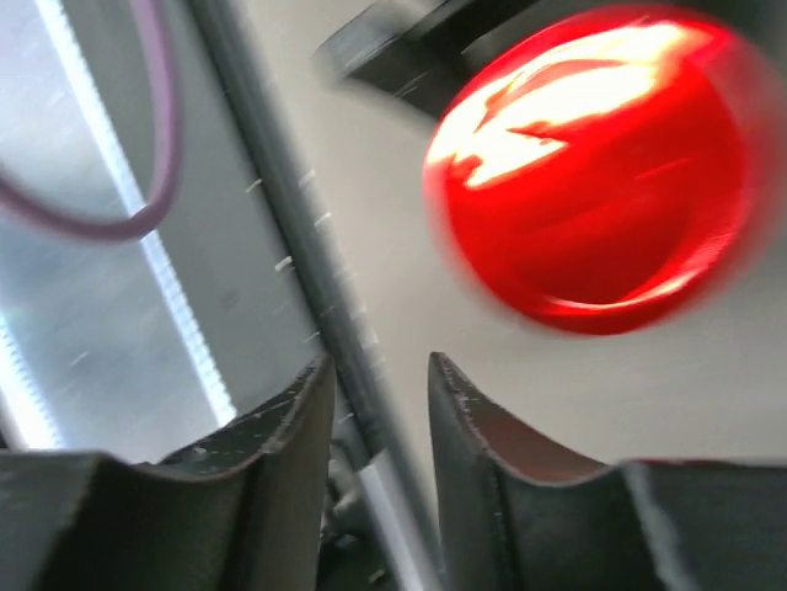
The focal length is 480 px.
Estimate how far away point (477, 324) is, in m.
0.26
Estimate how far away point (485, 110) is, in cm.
9.8
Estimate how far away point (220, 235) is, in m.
0.34
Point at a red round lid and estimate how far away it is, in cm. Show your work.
Location: (603, 175)
Opposite edges: (524, 41), (706, 285)
Apparent size = √((706 − 524)² + (285 − 41)²) = 304 px
Real size ≈ 5.7 cm
Depth = focal length × real size ÷ apparent size = 480 × 5.7 ÷ 304 = 9.0 cm
